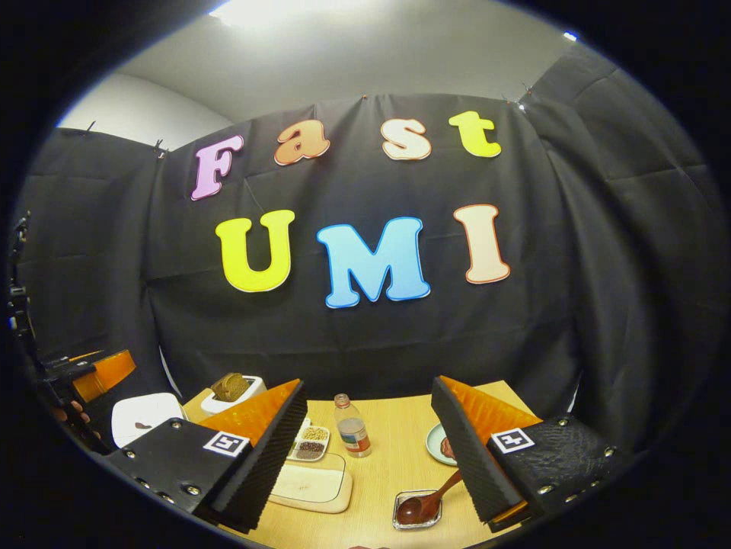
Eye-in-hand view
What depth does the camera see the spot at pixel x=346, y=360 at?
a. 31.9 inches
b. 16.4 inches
a
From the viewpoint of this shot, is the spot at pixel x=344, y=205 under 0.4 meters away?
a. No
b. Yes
a
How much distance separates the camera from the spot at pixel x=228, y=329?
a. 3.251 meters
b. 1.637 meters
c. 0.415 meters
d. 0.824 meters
d
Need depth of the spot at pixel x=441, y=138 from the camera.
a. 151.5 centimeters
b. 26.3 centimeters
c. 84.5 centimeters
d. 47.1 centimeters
c
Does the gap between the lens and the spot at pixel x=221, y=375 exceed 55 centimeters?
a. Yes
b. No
a
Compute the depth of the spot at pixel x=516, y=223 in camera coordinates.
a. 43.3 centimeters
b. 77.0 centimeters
b
